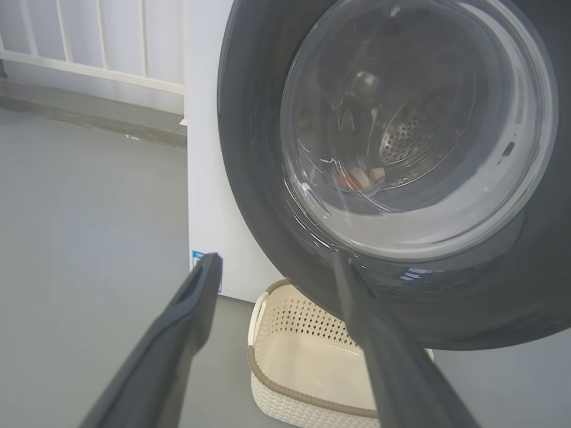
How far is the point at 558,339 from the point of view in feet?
2.33

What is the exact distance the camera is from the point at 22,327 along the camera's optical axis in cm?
47.6

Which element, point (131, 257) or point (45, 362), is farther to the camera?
point (131, 257)

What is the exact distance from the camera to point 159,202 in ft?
2.79

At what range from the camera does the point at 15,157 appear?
88.8 cm

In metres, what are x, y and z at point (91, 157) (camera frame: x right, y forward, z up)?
(-0.669, 0.985, 0.195)

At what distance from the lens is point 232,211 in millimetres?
517

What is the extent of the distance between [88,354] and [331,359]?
0.42 meters

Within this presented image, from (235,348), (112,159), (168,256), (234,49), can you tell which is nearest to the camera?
(234,49)

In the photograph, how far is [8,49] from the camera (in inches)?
46.91

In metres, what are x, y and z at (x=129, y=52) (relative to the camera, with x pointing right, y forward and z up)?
(-0.631, 1.139, 0.659)

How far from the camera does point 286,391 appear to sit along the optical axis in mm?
377

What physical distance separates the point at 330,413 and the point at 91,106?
1374 mm

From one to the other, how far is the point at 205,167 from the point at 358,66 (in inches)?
10.93

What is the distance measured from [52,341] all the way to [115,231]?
0.987 ft

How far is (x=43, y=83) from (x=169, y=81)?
25.00 inches

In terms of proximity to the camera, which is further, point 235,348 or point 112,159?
point 112,159

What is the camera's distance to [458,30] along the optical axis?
1.119 feet

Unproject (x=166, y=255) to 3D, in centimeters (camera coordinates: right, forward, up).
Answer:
(-28.1, 68.7, -9.9)

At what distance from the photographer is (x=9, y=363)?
426 millimetres

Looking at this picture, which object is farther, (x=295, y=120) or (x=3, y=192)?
(x=3, y=192)

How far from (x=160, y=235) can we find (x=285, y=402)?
0.52 m

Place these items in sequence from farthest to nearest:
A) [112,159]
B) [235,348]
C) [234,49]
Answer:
[112,159]
[235,348]
[234,49]
